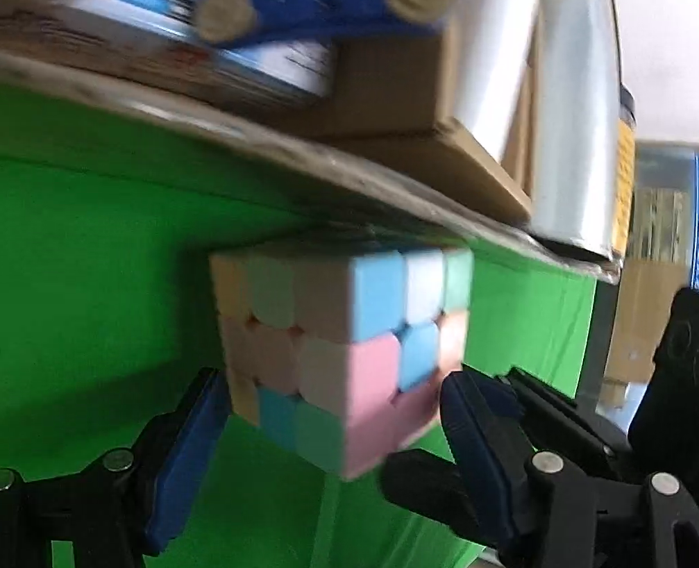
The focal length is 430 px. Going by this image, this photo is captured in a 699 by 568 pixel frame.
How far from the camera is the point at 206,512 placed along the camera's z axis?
0.443 feet

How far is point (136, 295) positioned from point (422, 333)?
78mm

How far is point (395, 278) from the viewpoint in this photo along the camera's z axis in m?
0.10

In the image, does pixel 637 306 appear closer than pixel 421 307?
No

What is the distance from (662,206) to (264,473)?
238.7cm

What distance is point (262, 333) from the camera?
112 millimetres

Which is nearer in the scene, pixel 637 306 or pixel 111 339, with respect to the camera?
pixel 111 339

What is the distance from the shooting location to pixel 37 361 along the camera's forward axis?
0.09m

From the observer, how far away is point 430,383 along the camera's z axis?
0.390 ft

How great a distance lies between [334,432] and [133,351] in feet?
0.20

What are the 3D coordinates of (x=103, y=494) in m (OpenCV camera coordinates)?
(-0.043, 0.039, 0.061)

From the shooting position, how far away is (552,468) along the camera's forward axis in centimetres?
7.0

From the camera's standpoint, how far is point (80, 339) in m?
0.10

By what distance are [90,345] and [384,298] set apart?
78 millimetres

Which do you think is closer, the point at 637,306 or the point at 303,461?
the point at 303,461

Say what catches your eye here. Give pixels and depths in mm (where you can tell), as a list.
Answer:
- pastel puzzle cube (342, 348): 94 mm
- cardboard box (191, 115)

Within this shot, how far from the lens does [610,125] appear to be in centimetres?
15.9

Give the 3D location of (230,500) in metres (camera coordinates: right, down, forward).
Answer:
(-0.044, 0.082, 0.143)
